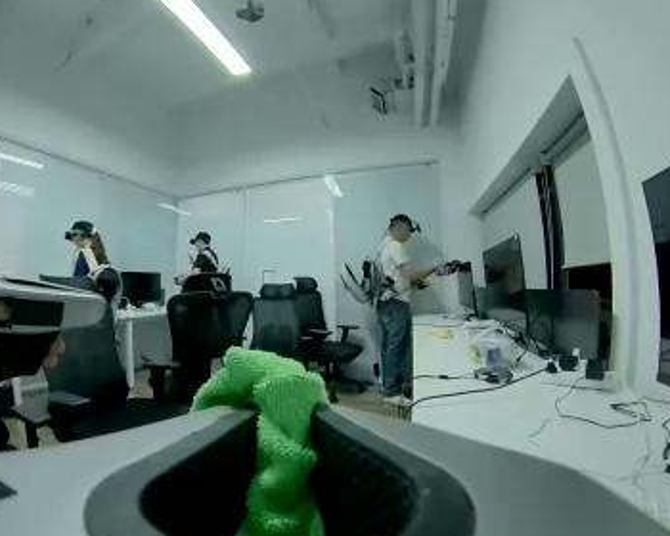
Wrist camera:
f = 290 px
Range to the spot at pixel (x=131, y=85)?
=> Approx. 279 cm
which one is more distant the cloth located at (x=263, y=515) or the spot at pixel (x=335, y=385)
=> The spot at pixel (x=335, y=385)
What's the distance to the spot at pixel (x=299, y=234) from the camera position?
=> Approx. 337 cm
Find the depth of the spot at pixel (x=320, y=343).
=> Approx. 280 cm
Depth to the spot at pixel (x=379, y=221), please.
=> Approx. 320 cm
So how far away from us is the spot at pixel (x=224, y=265) in this picture?
=> Approx. 356 cm
How far off is the spot at pixel (x=357, y=303) from whoever took this picture?
=> Approx. 314 cm
